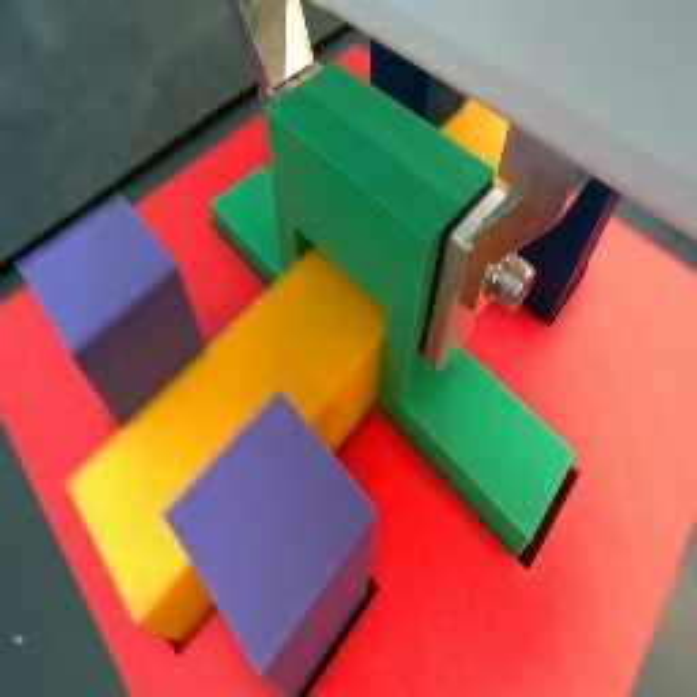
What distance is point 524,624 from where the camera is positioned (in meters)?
0.122

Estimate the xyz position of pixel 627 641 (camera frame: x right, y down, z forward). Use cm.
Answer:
(8.2, 6.2, 12.0)

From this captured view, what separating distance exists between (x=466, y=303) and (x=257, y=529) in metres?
0.071

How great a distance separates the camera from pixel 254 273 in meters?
0.184

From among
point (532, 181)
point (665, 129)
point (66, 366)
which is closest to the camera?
point (665, 129)

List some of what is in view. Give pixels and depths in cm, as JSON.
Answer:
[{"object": "yellow bar", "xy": [224, 398], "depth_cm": 12.3}]

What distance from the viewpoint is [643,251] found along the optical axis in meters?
0.185

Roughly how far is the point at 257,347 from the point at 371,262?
4.0cm

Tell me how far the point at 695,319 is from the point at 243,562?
18.8 cm

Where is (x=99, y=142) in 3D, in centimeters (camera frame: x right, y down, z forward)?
(-15.7, -10.2, 27.6)

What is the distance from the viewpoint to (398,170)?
11.3 cm

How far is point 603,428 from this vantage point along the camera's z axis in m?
0.149

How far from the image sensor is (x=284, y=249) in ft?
0.523

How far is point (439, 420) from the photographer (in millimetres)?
140

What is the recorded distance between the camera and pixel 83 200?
273 millimetres

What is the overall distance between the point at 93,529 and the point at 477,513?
110mm

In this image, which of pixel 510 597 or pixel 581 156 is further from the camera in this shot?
pixel 510 597

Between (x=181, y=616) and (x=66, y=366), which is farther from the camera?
(x=66, y=366)
